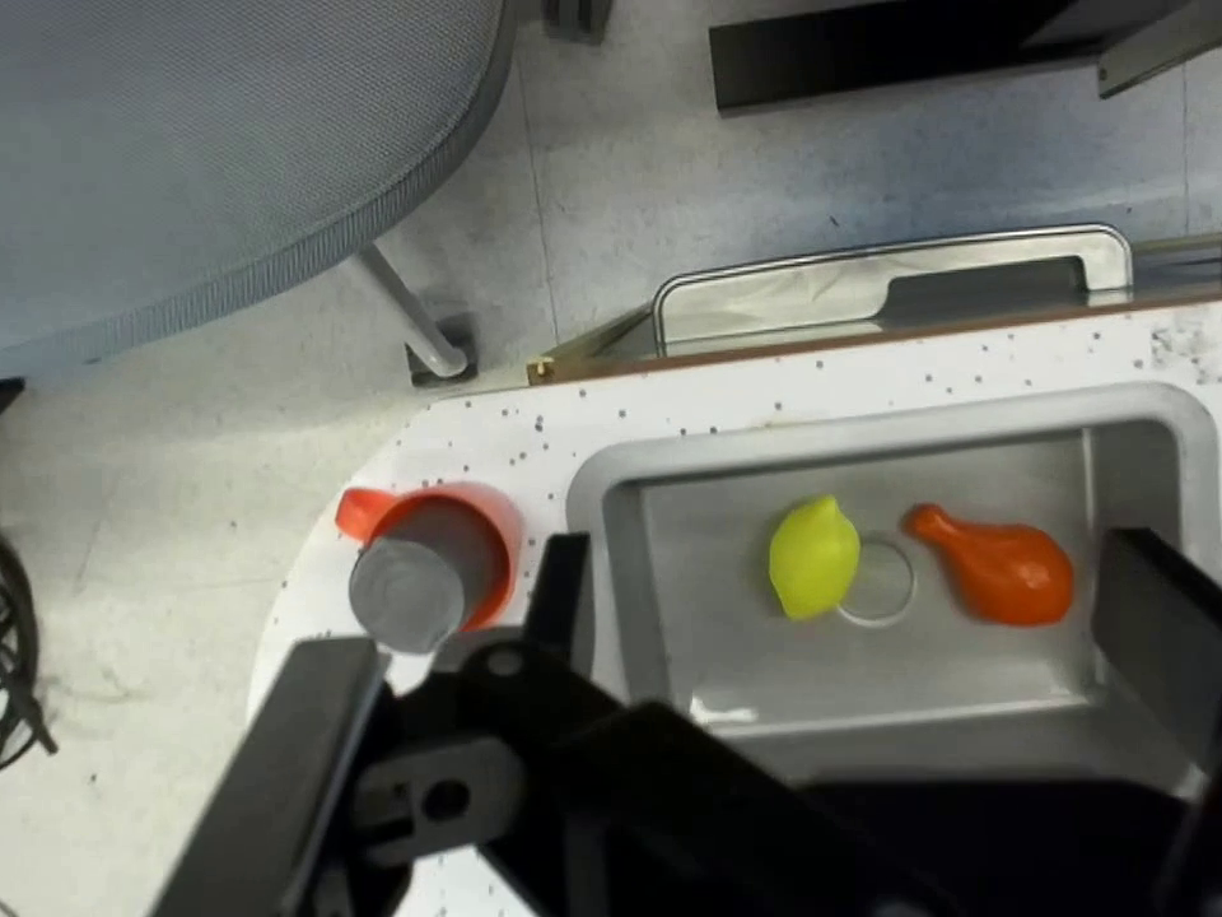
grey sink (x, y): (871,682)
pixel of the lemon: (812,555)
depth of the orange drumstick near (1012,572) (centimetres): 39.8
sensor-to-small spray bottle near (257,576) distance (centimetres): not visible
